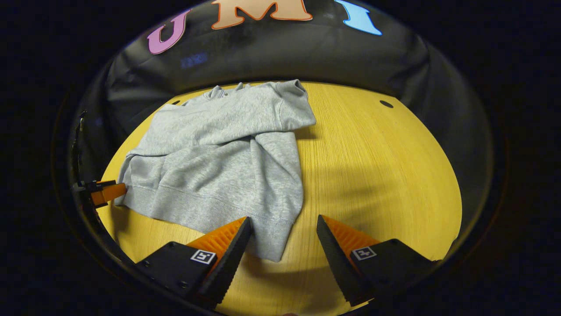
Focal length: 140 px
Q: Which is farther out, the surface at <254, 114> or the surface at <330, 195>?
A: surface at <254, 114>
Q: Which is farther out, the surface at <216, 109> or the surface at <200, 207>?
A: surface at <216, 109>
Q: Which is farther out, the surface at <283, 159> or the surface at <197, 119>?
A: surface at <197, 119>
